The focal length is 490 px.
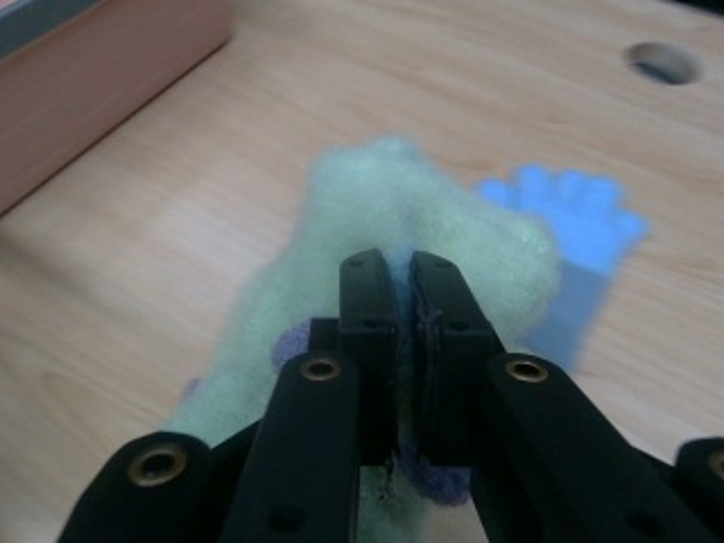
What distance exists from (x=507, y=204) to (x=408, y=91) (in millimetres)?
110

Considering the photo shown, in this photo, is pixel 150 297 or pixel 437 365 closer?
pixel 437 365

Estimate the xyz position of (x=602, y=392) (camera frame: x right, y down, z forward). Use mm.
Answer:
(107, 54, 221)

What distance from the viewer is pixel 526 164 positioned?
29.4cm

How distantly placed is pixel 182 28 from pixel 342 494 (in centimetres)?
31.3

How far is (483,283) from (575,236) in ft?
0.474

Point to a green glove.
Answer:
[399, 213]

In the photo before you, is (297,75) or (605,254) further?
(297,75)

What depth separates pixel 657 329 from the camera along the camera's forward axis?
0.240 meters

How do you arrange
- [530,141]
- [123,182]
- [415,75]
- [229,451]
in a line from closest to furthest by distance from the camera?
[229,451] → [123,182] → [530,141] → [415,75]

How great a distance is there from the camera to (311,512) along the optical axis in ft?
0.153

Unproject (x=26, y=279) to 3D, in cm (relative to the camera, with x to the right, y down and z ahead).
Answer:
(-16.3, 0.4, 23.1)

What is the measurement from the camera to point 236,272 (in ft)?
0.791

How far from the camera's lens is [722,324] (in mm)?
244

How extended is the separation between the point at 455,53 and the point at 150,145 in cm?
21.6

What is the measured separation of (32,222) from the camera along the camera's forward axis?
0.816ft

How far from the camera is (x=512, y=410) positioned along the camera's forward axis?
0.061 meters

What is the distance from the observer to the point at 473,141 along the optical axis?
30.1cm
